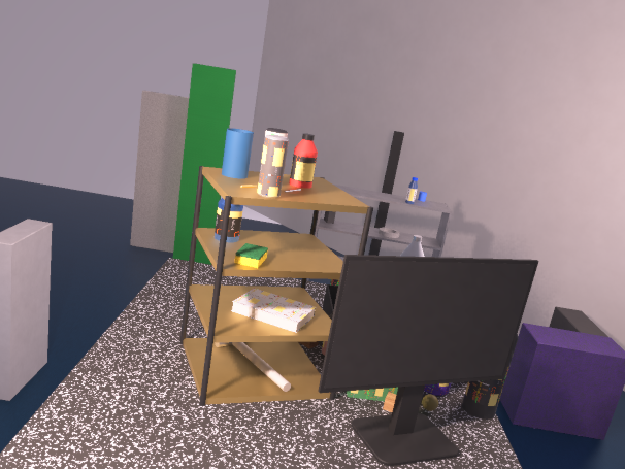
more distant: the hammer seen at (259, 364) or the sponge seen at (251, 256)	the hammer
nearest pick (the mug seen at (237, 153), the spot at (255, 344))	the mug seen at (237, 153)
more distant: the spot at (452, 387) or the bottle seen at (303, 162)	the spot at (452, 387)
camera depth of the spot at (17, 314)	2.56 meters
depth to the spot at (407, 443)	1.37 meters
the mug seen at (237, 153)–the sponge seen at (251, 256) distance	0.27 meters
